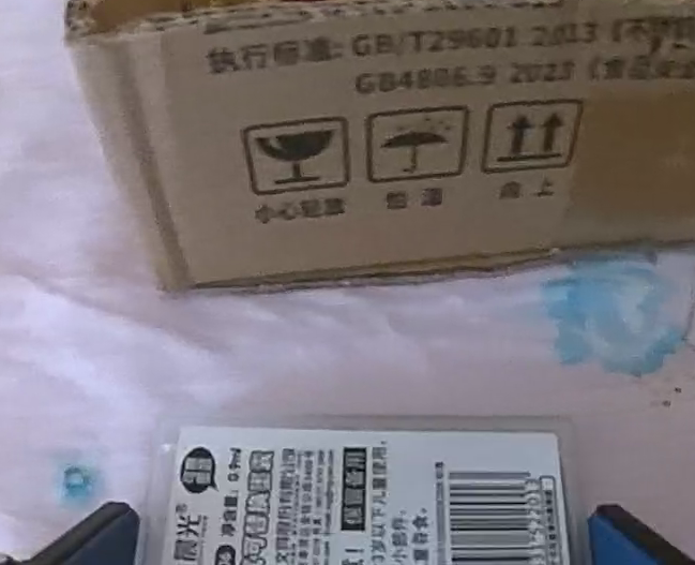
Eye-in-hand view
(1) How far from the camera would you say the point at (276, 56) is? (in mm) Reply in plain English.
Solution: The point at (276, 56) appears at a camera distance of 137 millimeters.
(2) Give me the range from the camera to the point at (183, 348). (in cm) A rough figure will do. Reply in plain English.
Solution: Along the camera's viewing axis, the point at (183, 348) is 18 centimeters out.
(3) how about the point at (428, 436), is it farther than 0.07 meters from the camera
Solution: yes
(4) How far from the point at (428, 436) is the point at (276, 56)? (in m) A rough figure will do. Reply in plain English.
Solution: The distance of the point at (276, 56) from the point at (428, 436) is about 0.08 meters.
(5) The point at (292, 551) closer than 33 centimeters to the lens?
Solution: yes
